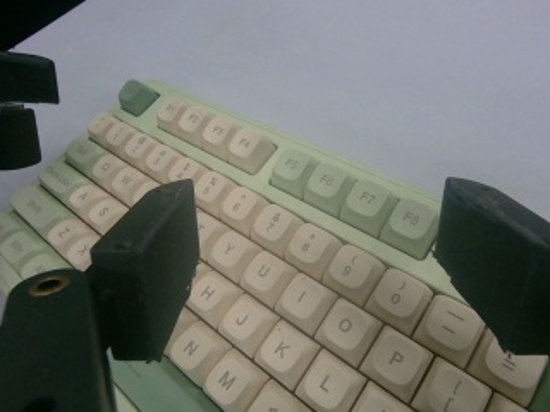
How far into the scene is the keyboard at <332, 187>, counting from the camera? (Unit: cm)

Roughly 15.3 cm.

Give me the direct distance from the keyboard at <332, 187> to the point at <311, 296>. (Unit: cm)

It's about 4.5 cm.

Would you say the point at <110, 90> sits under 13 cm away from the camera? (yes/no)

no

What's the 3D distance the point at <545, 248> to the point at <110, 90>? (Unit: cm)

My estimate is 31.6 cm.

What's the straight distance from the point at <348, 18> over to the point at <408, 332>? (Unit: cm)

About 25.2 cm.

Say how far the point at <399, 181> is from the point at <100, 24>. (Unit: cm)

roughly 34.1 cm

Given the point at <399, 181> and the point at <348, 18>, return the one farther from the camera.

The point at <348, 18> is farther.

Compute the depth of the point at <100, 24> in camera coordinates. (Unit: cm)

I'd estimate 37.4 cm.

